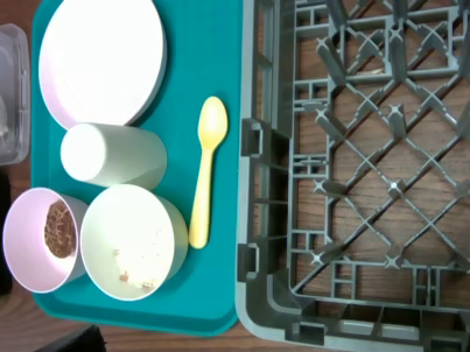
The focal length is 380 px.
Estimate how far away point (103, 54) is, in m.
0.46
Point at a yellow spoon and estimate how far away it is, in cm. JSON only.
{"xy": [214, 118], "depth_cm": 39.7}
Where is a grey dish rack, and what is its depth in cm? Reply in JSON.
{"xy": [413, 326], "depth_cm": 28.3}
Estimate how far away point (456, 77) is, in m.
0.32
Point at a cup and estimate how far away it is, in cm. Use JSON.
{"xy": [113, 155], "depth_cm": 36.4}
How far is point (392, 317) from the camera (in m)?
0.31
